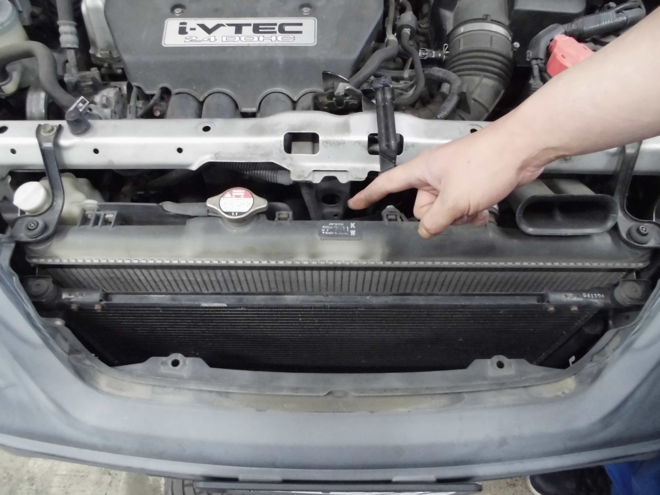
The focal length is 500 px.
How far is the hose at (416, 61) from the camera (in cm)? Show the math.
Edges: (407, 29), (400, 106)
Actual size ≈ 11.4 cm
Apparent size = √((407 − 400)² + (106 − 29)²) = 77 px
Depth = focal length × actual size ÷ apparent size = 500 × 11.4 ÷ 77 = 74.0 cm
